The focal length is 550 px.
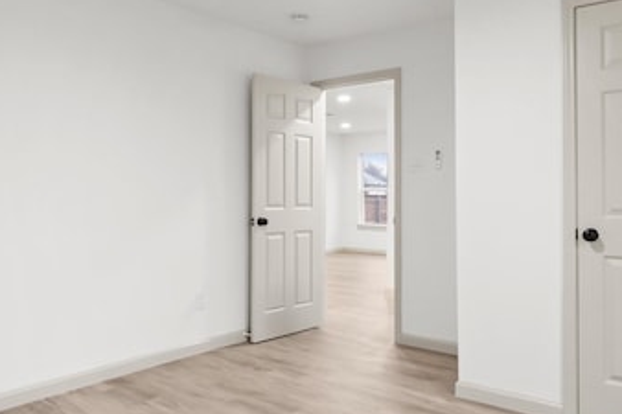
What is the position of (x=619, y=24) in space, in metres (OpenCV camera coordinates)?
(1.55, -0.92, 2.78)

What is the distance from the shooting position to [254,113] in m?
4.52

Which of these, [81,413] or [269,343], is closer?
[81,413]

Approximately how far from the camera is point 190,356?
413 cm

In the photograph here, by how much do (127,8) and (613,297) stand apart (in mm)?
3442

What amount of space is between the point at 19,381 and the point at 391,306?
3762mm

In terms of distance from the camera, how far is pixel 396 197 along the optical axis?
4537mm

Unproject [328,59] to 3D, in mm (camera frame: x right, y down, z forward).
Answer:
(158, -1338, 5031)

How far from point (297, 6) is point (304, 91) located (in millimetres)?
981

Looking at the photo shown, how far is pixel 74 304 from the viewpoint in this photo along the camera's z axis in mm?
3463

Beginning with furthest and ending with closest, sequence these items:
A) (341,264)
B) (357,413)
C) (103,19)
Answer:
(341,264), (103,19), (357,413)

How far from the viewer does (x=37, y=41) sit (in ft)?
10.8

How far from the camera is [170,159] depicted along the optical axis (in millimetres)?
4042

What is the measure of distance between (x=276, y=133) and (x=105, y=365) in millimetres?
2238

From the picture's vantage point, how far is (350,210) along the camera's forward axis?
11.9 meters

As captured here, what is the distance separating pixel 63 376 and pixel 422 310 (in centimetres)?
262

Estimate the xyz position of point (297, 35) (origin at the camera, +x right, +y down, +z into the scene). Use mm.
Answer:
(-122, -1491, 4821)

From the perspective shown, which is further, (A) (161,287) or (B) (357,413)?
(A) (161,287)

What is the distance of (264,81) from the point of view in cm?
456

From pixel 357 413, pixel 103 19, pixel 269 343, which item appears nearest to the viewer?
pixel 357 413

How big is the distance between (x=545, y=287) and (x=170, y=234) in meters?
2.54

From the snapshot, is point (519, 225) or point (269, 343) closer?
point (519, 225)

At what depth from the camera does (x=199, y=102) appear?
4.24 metres
